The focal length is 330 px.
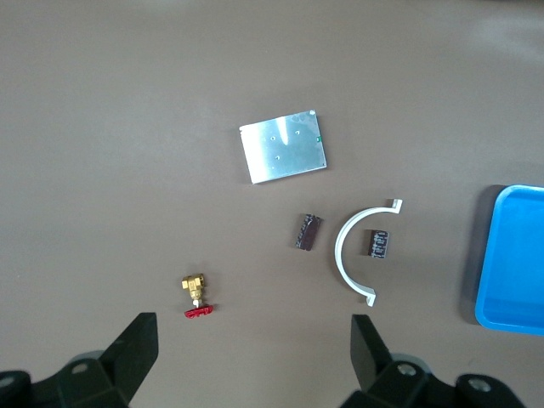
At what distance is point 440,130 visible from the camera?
586mm

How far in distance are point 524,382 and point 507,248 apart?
269 millimetres

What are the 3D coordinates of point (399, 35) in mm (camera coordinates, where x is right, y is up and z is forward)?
(217, 301, 571)

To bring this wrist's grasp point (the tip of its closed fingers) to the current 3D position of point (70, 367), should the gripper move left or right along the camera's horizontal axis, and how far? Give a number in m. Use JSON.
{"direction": "left", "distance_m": 0.055}

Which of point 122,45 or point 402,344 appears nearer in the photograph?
point 122,45

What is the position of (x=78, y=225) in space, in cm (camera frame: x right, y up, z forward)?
(-36.9, -3.4, 61.6)

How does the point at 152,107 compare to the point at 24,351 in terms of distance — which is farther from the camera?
the point at 24,351

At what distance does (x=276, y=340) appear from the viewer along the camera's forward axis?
63.2 cm

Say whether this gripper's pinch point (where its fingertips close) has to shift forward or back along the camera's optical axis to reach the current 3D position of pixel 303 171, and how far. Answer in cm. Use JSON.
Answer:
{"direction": "forward", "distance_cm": 39.8}

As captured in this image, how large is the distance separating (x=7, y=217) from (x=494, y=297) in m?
0.928

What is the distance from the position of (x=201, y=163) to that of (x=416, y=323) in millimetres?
503

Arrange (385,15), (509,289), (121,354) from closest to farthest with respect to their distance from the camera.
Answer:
1. (121,354)
2. (385,15)
3. (509,289)

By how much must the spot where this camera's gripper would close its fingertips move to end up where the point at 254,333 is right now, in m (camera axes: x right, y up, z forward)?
(-0.028, -0.180, 0.467)

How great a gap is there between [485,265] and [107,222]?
0.691 metres

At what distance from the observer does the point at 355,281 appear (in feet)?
2.023

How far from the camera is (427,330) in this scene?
624mm

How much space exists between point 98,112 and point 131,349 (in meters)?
0.586

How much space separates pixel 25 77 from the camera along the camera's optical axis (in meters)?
0.590

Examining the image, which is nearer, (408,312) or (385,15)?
(385,15)

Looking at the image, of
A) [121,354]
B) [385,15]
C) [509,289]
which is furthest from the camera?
[509,289]

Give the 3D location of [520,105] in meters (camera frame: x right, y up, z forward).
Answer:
(0.436, 0.181, 0.579)

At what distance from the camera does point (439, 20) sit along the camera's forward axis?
1.864ft

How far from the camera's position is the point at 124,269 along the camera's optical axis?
0.623 meters

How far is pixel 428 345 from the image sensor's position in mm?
627

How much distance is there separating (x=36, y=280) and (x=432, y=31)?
2.824 ft

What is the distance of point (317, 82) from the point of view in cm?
58.2

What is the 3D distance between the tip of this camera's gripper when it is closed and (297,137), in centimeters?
43.4
